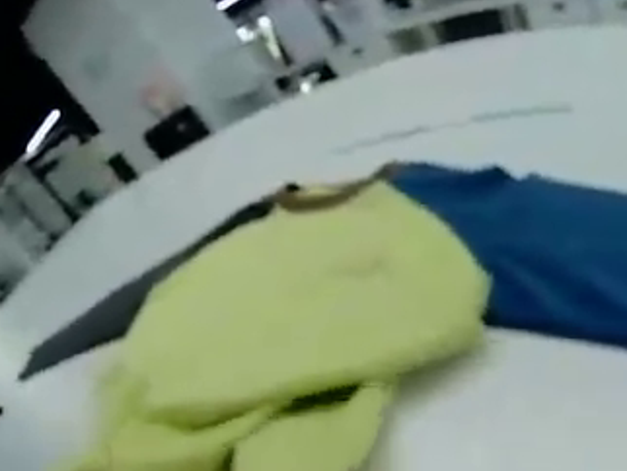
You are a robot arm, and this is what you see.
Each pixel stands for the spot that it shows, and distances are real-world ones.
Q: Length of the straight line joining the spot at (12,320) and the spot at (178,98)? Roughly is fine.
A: That's roughly 206 centimeters.
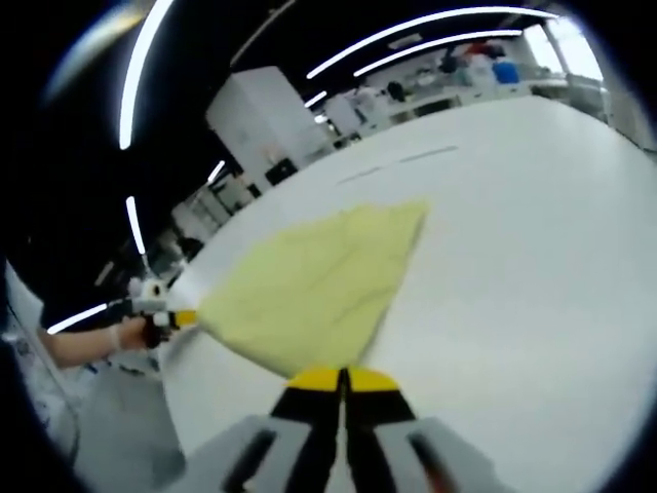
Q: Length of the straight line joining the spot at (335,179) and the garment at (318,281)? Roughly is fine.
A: That's roughly 42 centimeters.
